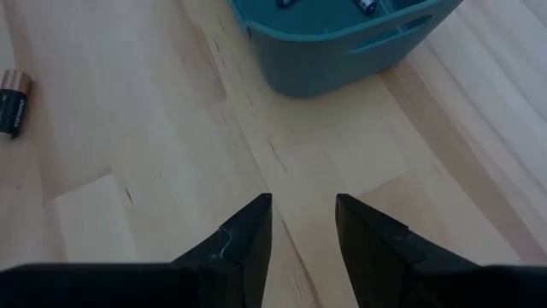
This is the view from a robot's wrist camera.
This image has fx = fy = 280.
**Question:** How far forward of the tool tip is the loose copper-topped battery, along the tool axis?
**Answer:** 0.098 m

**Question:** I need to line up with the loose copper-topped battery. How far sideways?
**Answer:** 0.195 m left

